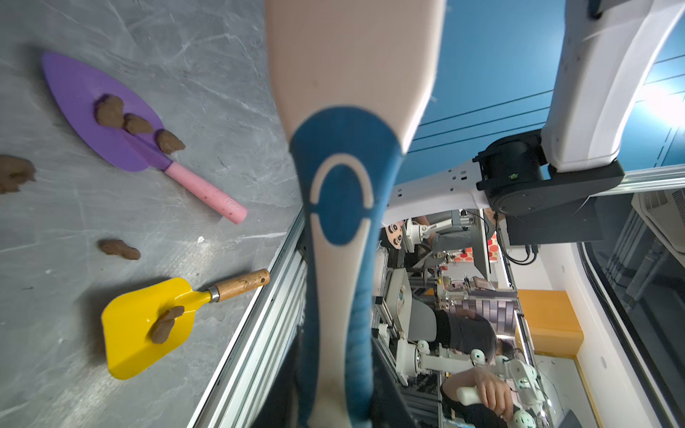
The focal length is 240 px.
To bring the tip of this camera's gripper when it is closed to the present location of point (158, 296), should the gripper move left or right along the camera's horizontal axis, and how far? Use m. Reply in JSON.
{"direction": "left", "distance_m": 0.183}

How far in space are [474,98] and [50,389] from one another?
0.811m

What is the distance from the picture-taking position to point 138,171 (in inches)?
9.77

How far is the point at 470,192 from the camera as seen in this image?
349 mm

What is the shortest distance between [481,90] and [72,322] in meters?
0.788

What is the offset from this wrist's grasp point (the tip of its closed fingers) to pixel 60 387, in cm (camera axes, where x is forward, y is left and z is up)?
(9.5, 21.8, -8.1)

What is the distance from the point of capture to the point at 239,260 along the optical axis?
355 millimetres

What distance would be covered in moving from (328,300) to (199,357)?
31.8cm

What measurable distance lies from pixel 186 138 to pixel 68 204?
0.433ft

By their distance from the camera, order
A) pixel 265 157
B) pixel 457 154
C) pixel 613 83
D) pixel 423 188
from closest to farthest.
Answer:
pixel 613 83
pixel 423 188
pixel 265 157
pixel 457 154

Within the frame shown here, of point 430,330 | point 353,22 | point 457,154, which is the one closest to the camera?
point 353,22

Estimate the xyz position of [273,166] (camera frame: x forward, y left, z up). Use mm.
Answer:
(440, 114, 75)

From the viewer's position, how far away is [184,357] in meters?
0.276

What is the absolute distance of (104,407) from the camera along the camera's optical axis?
212 millimetres

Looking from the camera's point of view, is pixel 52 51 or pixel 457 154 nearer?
pixel 52 51

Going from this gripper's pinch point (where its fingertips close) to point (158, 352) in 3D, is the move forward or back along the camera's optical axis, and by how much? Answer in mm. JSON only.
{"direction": "forward", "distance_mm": 142}

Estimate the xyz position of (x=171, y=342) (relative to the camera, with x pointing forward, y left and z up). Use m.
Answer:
(0.250, 0.171, -0.129)

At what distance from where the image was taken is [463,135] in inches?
26.40

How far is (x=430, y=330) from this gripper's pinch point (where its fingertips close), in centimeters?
162.7

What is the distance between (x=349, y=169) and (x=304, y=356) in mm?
48

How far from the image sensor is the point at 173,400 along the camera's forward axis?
26.1 cm

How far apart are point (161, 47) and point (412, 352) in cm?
112.6

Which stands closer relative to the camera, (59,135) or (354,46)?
(354,46)

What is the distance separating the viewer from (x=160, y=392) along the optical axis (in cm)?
25.0

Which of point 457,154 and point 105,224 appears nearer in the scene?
point 105,224

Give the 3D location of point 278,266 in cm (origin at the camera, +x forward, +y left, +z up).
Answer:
(42.9, 10.2, -9.5)

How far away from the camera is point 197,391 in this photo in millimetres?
284
